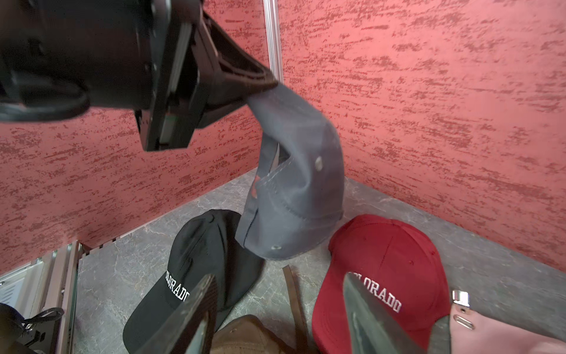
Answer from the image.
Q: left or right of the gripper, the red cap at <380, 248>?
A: Right.
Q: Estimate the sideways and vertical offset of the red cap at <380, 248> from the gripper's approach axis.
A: Right by 154 millimetres and down by 146 millimetres.
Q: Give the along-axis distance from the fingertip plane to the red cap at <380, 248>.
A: 164 millimetres.
